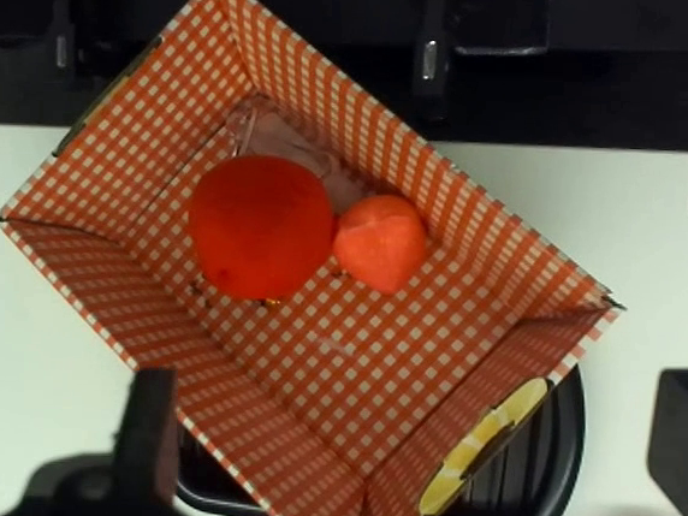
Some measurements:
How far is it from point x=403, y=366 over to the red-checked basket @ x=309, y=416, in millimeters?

62

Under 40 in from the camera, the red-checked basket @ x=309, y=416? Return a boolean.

True

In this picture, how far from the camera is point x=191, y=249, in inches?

21.4

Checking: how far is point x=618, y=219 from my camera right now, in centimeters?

53.7

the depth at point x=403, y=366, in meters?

0.511

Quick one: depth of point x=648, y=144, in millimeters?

1329

